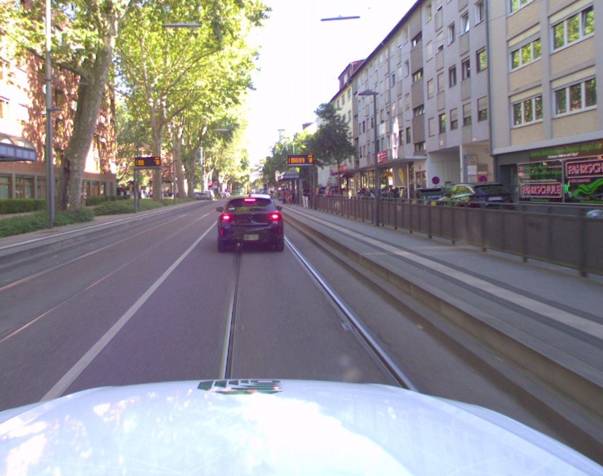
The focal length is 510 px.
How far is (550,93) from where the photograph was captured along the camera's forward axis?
23.4 metres

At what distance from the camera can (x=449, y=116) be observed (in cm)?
3464

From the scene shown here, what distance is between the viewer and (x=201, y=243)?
1451 cm

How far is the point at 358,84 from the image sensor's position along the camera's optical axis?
199 ft

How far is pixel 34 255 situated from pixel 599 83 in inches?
806

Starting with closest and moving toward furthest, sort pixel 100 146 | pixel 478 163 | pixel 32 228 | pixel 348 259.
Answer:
1. pixel 348 259
2. pixel 32 228
3. pixel 478 163
4. pixel 100 146

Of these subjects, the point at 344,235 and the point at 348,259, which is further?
the point at 344,235

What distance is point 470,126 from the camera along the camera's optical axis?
31591mm

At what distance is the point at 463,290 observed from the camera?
6.19 meters

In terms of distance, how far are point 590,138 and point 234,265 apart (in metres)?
16.9

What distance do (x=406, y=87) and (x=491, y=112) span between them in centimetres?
1598

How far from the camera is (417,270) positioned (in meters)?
7.51

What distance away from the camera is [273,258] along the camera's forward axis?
37.8 feet

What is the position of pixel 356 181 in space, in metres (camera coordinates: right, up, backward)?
(6.44, 7.18, -64.35)

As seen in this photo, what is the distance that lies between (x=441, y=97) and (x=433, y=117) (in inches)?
87.0

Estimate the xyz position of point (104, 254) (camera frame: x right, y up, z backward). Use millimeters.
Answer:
(-5060, -404, -12375)

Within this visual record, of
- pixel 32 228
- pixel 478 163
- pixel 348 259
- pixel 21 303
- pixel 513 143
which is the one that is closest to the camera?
pixel 21 303

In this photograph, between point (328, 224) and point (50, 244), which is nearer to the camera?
point (50, 244)

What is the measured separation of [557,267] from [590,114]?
51.9ft

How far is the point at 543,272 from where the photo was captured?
7684 mm

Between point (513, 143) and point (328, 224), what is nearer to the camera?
point (328, 224)

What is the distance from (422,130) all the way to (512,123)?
13245 mm

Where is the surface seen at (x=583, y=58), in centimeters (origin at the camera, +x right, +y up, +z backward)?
(1097, 715, -2122)
